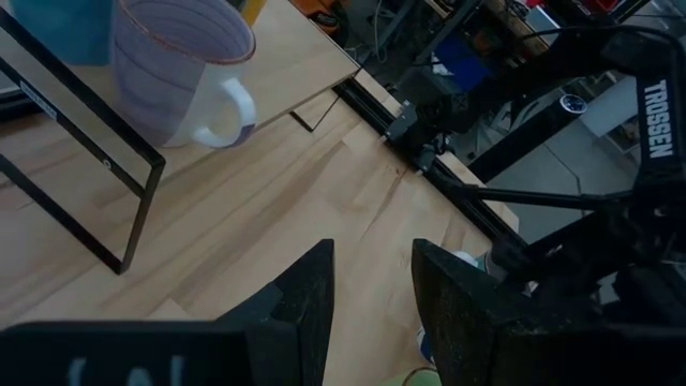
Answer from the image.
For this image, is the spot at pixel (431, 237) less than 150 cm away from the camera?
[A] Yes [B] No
A
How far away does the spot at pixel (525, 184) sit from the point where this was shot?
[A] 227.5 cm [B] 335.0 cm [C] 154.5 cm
B
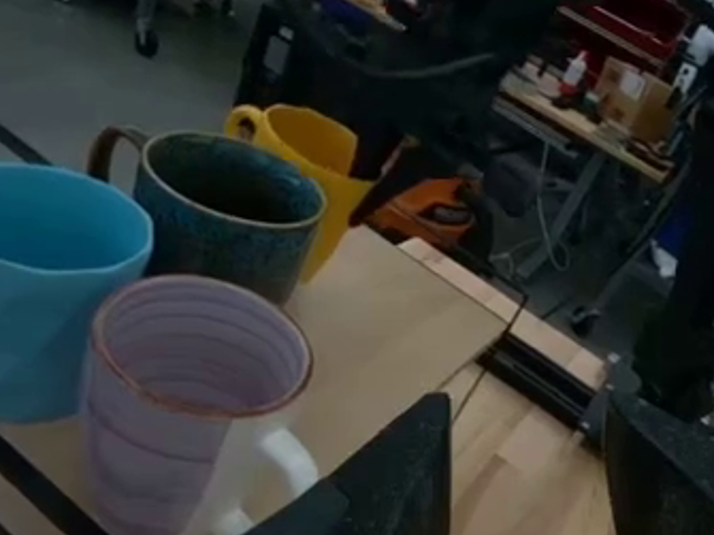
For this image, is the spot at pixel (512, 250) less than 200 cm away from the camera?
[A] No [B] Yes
A
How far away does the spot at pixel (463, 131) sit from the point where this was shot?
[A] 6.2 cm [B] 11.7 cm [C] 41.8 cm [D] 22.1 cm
C
